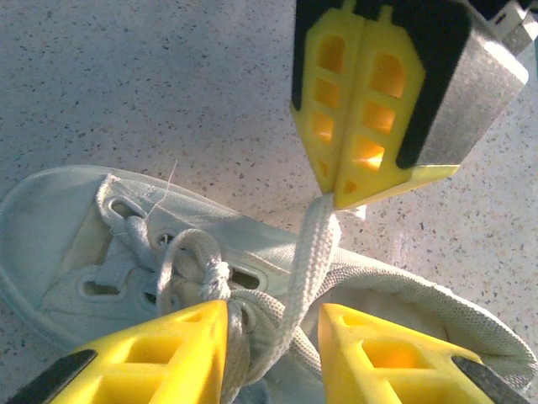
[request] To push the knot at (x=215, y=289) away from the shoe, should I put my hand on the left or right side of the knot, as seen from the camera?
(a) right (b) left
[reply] (b)
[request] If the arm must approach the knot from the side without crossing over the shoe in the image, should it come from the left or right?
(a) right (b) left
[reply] (a)
